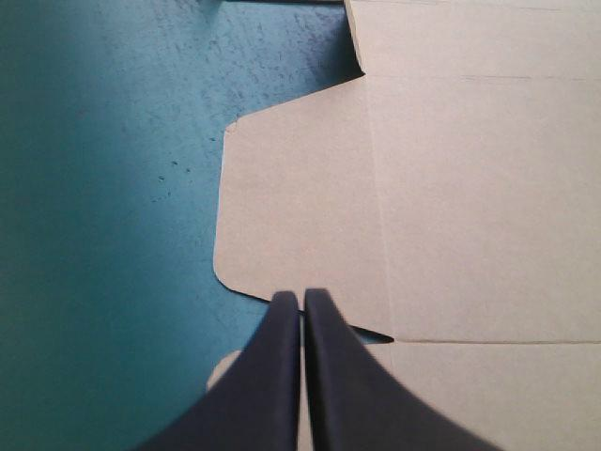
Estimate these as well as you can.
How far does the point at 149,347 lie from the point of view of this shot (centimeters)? The point at 149,347 sits about 24.3 centimeters away.
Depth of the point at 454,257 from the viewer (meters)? Somewhere near 0.281 meters.
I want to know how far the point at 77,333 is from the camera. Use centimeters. 24.4 centimeters.
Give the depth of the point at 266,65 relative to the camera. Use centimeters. 35.5 centimeters or so.
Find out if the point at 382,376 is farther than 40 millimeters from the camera Yes
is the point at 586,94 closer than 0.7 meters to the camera Yes
